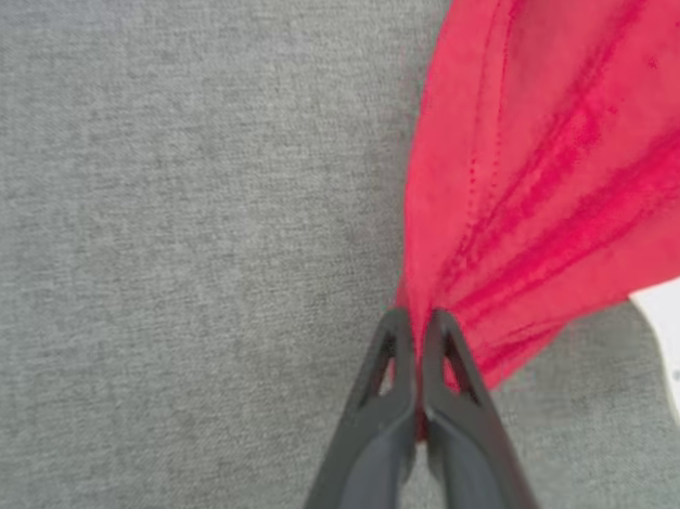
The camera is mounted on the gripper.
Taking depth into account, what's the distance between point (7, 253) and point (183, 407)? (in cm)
5.3 centimetres
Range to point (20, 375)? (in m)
0.128 metres
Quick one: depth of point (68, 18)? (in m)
0.147 metres
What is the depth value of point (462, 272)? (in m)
0.121 metres
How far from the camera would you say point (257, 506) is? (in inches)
5.2 inches
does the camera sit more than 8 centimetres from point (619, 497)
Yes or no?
Yes
